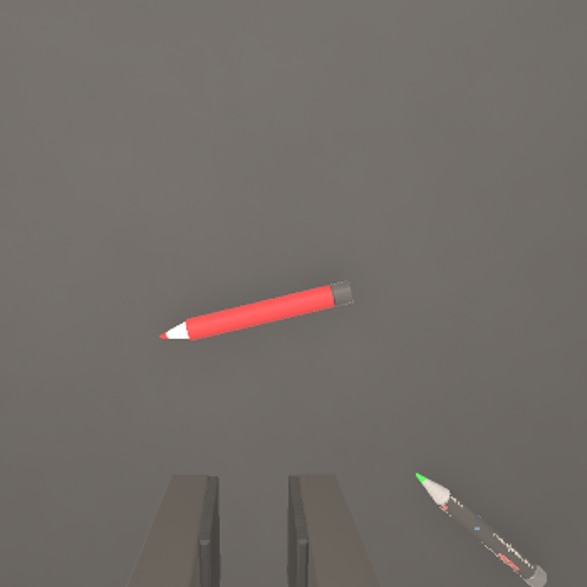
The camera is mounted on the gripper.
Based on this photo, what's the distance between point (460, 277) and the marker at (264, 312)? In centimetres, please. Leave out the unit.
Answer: 12.5
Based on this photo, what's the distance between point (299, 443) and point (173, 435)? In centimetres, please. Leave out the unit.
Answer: 8.8
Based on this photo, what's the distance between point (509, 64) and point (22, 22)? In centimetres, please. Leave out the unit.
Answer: 27.0
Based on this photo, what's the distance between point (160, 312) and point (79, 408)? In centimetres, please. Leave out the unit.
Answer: 9.0
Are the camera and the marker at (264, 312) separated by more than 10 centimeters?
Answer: yep
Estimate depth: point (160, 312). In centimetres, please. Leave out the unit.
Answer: 30.7
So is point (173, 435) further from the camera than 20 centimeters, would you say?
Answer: yep
